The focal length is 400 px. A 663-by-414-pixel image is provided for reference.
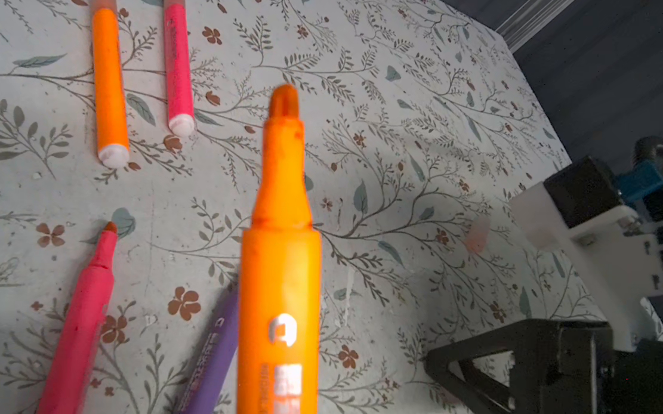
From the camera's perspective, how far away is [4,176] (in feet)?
0.54

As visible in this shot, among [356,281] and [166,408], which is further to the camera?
[356,281]

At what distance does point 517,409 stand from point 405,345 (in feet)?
0.24

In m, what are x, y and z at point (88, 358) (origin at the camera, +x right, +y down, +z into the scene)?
(-0.097, 0.056, 0.143)

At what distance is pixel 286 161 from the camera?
0.246 ft

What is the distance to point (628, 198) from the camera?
23.3 cm

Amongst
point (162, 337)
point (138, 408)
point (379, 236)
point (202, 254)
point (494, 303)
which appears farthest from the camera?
point (494, 303)

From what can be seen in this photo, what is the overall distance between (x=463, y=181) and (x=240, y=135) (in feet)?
0.84

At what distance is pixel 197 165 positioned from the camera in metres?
0.24

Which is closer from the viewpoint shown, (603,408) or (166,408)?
(166,408)

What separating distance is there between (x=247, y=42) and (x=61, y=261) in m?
0.22

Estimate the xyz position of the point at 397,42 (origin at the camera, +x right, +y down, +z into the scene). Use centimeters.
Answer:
(7.1, -17.8, 50.4)

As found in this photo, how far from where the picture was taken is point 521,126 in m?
0.63

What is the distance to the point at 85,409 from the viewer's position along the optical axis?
0.14 metres

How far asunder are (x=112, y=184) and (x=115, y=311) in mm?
65

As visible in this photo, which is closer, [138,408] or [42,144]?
[138,408]

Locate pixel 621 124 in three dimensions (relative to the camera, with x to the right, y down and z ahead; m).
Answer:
(0.437, -0.114, 0.712)

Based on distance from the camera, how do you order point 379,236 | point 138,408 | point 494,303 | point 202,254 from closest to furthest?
point 138,408, point 202,254, point 379,236, point 494,303

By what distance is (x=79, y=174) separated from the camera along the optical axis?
187 millimetres

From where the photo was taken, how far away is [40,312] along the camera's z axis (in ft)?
0.49

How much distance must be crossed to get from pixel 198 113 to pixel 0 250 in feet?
0.46

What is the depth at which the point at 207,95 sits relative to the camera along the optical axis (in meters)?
0.27

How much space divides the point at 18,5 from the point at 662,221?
356mm
